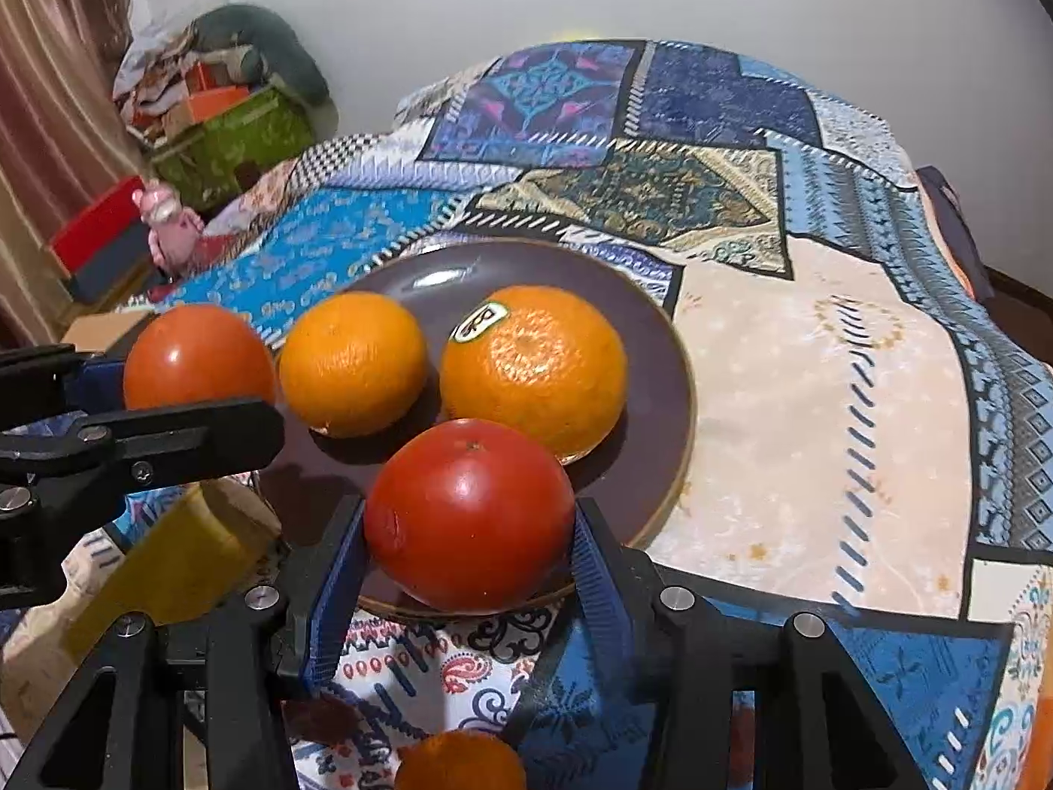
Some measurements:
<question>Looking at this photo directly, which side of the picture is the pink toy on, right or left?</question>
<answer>Left.</answer>
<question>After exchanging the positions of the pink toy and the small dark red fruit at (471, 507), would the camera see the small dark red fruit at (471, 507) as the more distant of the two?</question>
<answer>Yes.</answer>
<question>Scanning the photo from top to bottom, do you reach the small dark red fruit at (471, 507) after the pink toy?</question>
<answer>Yes.</answer>
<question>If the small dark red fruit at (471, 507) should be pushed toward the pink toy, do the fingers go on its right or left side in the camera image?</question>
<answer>Right.</answer>
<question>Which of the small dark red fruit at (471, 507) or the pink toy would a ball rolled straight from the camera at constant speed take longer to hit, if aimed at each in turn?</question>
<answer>The pink toy.</answer>
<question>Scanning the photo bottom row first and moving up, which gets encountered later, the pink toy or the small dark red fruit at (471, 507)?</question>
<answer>The pink toy.</answer>
